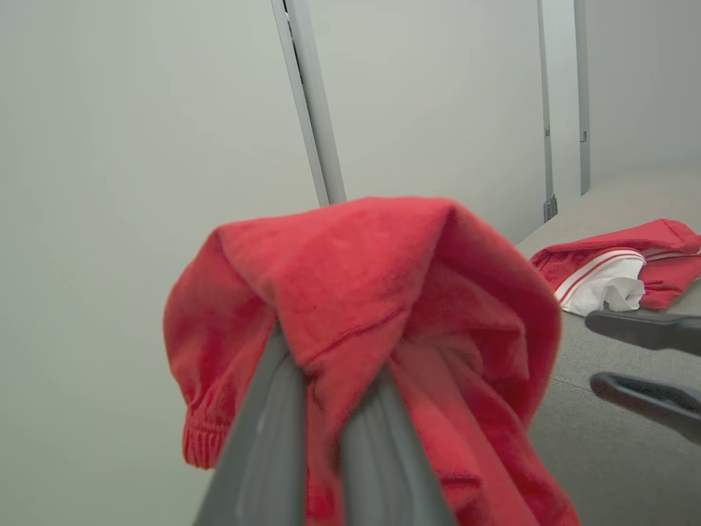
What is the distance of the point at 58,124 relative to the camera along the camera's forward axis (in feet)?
1.388

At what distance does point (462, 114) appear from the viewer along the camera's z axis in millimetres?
1029

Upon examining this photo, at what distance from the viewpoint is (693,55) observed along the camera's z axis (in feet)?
3.312

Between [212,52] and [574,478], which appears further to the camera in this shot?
[212,52]

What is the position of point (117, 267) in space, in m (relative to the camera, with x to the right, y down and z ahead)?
(-0.337, 0.007, 0.493)

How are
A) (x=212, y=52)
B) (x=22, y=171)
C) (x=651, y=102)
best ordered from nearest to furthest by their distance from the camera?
1. (x=22, y=171)
2. (x=212, y=52)
3. (x=651, y=102)

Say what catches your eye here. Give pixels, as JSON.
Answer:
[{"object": "red garment", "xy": [374, 292]}]

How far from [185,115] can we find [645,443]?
698 millimetres

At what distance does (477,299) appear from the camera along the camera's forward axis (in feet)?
0.345

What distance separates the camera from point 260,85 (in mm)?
604

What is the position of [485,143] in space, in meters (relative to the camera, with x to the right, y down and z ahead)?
(0.427, -0.379, 1.135)

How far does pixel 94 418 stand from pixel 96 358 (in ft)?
0.299

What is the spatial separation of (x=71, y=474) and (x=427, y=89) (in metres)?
1.050

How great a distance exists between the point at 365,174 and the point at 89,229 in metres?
0.542

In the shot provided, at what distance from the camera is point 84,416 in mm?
489

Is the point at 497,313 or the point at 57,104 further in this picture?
the point at 57,104

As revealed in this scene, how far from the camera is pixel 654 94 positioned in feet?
3.711

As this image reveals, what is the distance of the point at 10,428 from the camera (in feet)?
1.410
